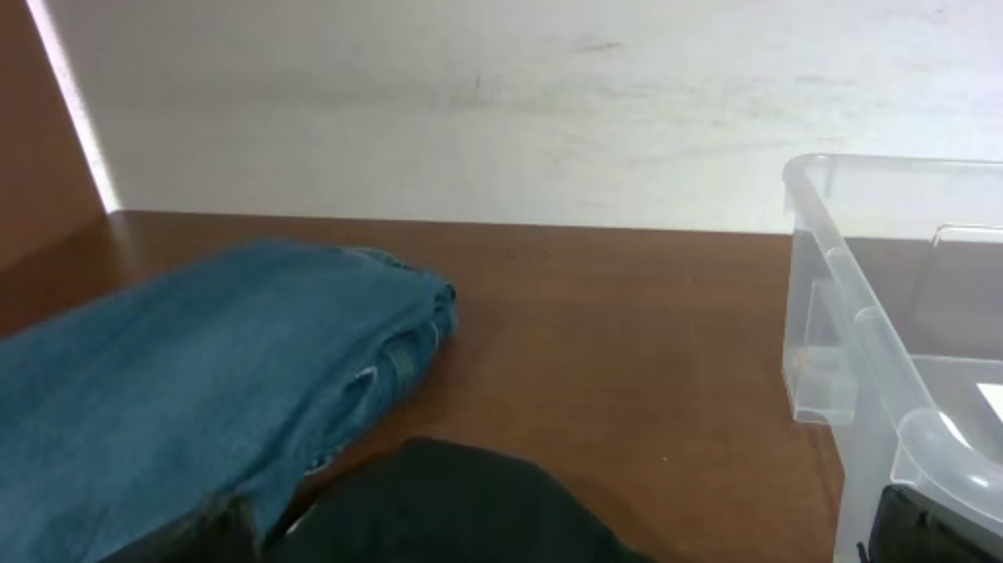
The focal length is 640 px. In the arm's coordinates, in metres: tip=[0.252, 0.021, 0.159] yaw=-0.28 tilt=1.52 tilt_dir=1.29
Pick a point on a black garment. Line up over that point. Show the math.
Black garment: pixel (445, 554)
Going straight down, the gripper lands: below the image
Error right in the image ~ -0.048 m
Error up in the image ~ 0.103 m
Image right, in the arm's axes = (cos(yaw), sin(yaw)) = (cos(-0.28), sin(-0.28)) = (0.961, -0.276)
Image up, in the arm's axes = (-sin(yaw), cos(yaw)) = (0.276, 0.961)
Move = error right * image right + error up * image up = -0.048 * (0.961, -0.276) + 0.103 * (0.276, 0.961) = (-0.018, 0.112) m
Target = tip + move = (0.252, 0.021) + (-0.018, 0.112) = (0.234, 0.133) m
Distance to move = sqrt((-0.018)**2 + 0.112**2) = 0.113 m
Already lined up (within 0.02 m)? 0.113 >= 0.02, so no
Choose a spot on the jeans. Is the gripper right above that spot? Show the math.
Jeans: pixel (168, 402)
Going straight down, the gripper lands: below the image
Error right in the image ~ -0.191 m
Error up in the image ~ 0.171 m
Image right, in the arm's axes = (cos(yaw), sin(yaw)) = (cos(-0.28), sin(-0.28)) = (0.961, -0.276)
Image up, in the arm's axes = (-sin(yaw), cos(yaw)) = (0.276, 0.961)
Move = error right * image right + error up * image up = -0.191 * (0.961, -0.276) + 0.171 * (0.276, 0.961) = (-0.136, 0.217) m
Target = tip + move = (0.252, 0.021) + (-0.136, 0.217) = (0.116, 0.238) m
Distance to move = sqrt((-0.136)**2 + 0.217**2) = 0.256 m
Lined up (within 0.02 m)? 0.256 >= 0.02, so no
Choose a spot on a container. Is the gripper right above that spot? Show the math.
Container: pixel (986, 365)
Going straight down, the gripper lands: below the image
Error right in the image ~ 0.273 m
Error up in the image ~ 0.272 m
Image right, in the arm's axes = (cos(yaw), sin(yaw)) = (cos(-0.28), sin(-0.28)) = (0.961, -0.276)
Image up, in the arm's axes = (-sin(yaw), cos(yaw)) = (0.276, 0.961)
Move = error right * image right + error up * image up = 0.273 * (0.961, -0.276) + 0.272 * (0.276, 0.961) = (0.337, 0.186) m
Target = tip + move = (0.252, 0.021) + (0.337, 0.186) = (0.589, 0.207) m
Distance to move = sqrt(0.337**2 + 0.186**2) = 0.385 m
Lined up (within 0.02 m)? 0.385 >= 0.02, so no
